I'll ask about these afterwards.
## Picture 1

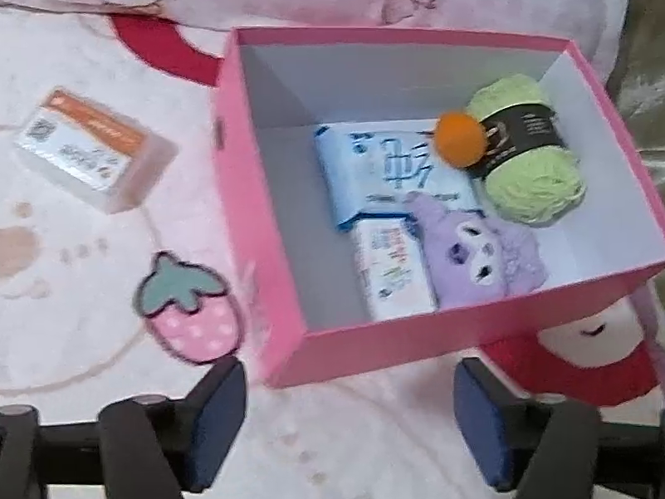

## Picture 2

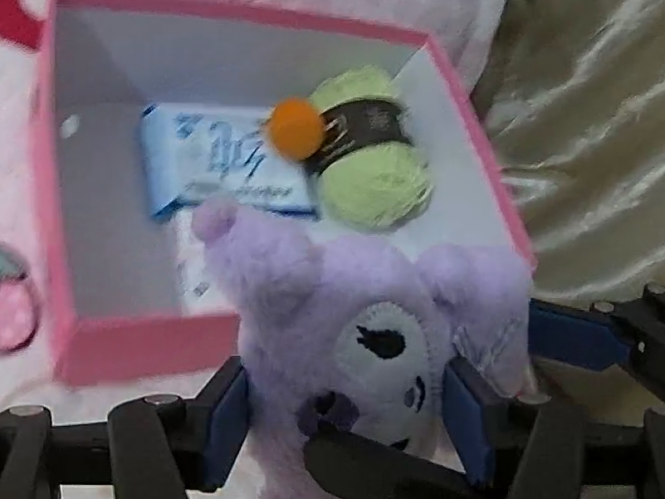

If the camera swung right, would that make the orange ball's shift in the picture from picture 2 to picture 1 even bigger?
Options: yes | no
no
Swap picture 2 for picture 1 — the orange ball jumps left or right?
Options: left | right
right
